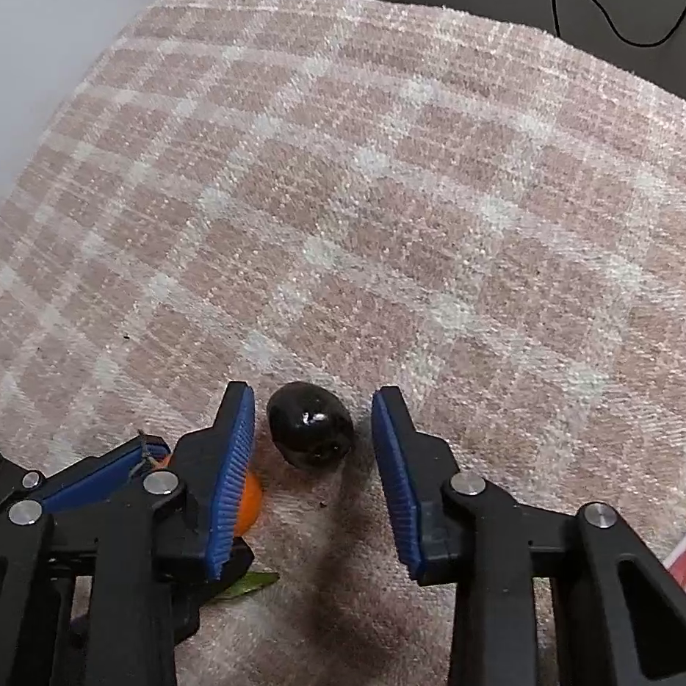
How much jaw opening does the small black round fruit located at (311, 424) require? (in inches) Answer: 0.9 inches, roughly.
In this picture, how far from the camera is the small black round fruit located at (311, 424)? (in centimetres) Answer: Somewhere near 11.6 centimetres.
